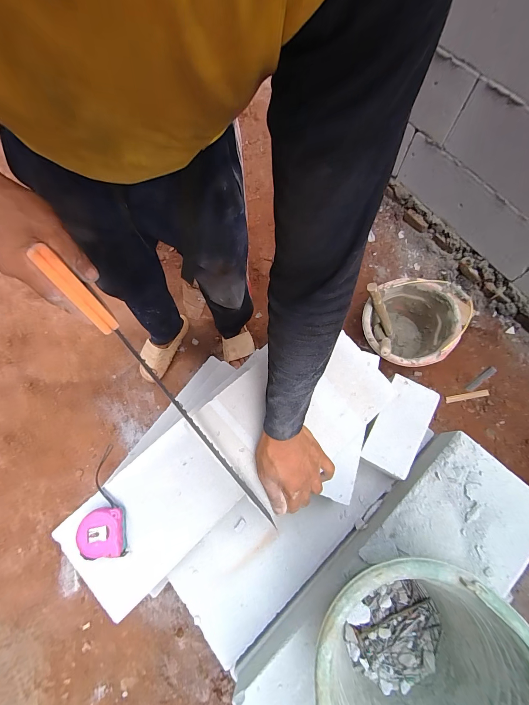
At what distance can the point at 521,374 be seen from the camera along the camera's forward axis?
3.392 feet

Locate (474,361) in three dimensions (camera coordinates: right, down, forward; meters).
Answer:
(0.756, 0.034, 1.056)

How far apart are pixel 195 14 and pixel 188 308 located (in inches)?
45.89

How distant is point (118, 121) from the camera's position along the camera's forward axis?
0.268 metres

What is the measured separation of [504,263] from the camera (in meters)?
0.998

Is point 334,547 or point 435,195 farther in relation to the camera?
point 435,195

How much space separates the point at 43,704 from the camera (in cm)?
84.8

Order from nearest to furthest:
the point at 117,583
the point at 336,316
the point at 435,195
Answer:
the point at 336,316 < the point at 117,583 < the point at 435,195

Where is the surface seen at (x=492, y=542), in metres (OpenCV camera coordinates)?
(0.391, 0.325, 0.503)

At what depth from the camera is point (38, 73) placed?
21.5 centimetres

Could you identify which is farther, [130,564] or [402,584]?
[130,564]

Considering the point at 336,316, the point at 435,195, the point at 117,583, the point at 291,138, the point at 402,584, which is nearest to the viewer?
the point at 291,138

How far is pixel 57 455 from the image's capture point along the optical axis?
1102mm

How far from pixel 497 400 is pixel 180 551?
1.107m

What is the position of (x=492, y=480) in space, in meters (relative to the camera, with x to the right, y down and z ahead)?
(0.413, 0.232, 0.531)

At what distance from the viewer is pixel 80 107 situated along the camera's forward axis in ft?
0.817

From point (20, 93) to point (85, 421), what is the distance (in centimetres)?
115.6

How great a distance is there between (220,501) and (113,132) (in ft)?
1.939

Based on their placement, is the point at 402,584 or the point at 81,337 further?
the point at 81,337

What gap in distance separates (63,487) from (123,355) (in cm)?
52.7

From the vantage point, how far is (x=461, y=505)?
52.2cm

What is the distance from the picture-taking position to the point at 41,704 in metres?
0.846

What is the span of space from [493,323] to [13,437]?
72.79 inches
